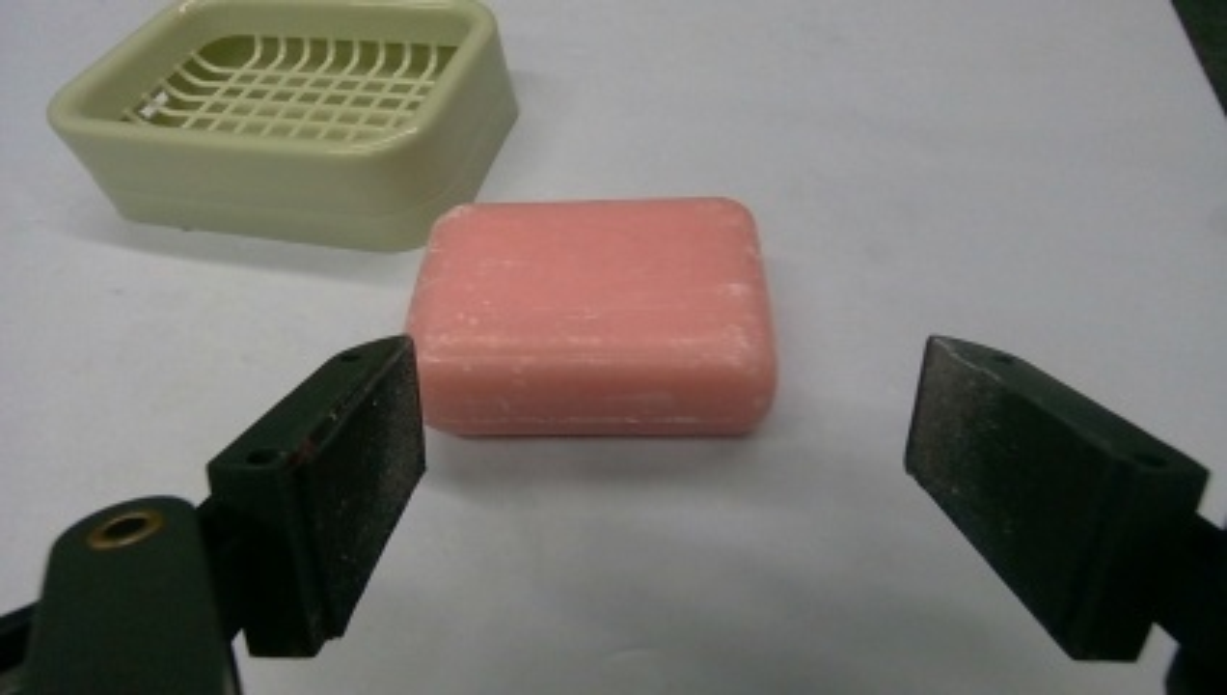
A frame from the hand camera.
Q1. Where would the soap bar be in the camera's coordinate system (x right, y down, z forward)? Give x, y, z in millimeters.
A1. [-4, -7, 127]

